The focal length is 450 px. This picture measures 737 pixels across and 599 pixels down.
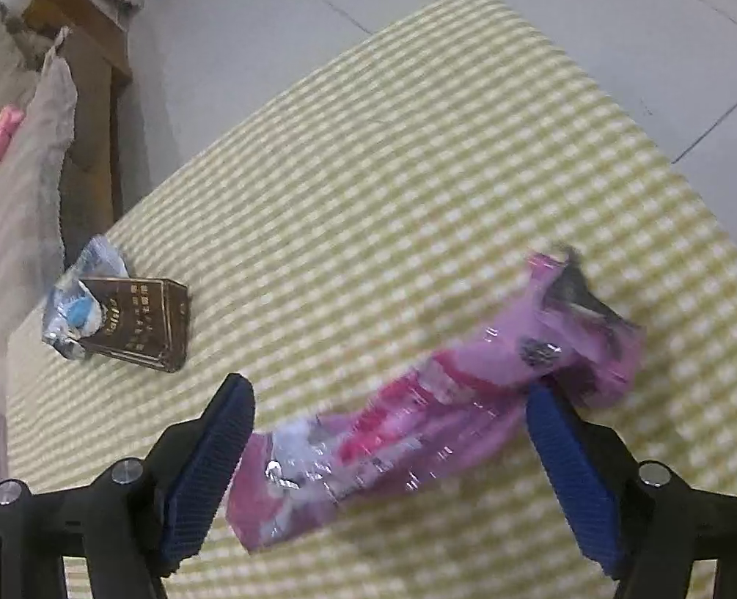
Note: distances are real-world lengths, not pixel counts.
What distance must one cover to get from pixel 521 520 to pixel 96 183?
3.612ft

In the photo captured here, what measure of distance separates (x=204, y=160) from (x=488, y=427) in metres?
0.24

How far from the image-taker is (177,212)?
10.75 inches

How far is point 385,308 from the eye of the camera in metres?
0.19

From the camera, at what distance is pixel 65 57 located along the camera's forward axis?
1031 millimetres

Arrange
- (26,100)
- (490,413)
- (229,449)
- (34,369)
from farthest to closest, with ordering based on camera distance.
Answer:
(26,100), (34,369), (490,413), (229,449)

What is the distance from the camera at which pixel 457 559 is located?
0.468 feet

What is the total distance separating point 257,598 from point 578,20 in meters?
0.97

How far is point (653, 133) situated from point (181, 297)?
699 millimetres

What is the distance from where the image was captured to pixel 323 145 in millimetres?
231

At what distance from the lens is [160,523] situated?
6.7 centimetres

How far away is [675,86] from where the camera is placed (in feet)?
1.87

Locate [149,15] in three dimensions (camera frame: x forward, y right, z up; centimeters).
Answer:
(178.4, -115.3, 143.3)

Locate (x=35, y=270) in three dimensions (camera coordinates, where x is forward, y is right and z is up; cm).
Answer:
(58.3, -53.9, 3.5)

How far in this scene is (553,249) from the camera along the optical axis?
0.531 feet

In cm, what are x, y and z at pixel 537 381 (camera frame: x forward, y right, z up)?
(10.9, 4.3, -2.1)

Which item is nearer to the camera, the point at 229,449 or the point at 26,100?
the point at 229,449

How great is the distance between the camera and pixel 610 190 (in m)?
0.16

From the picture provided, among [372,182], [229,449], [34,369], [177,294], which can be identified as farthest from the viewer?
[34,369]

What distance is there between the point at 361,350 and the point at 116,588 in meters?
0.14

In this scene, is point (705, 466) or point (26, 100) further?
point (26, 100)

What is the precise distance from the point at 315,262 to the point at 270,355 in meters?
0.05

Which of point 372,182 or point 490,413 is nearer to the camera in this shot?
point 490,413
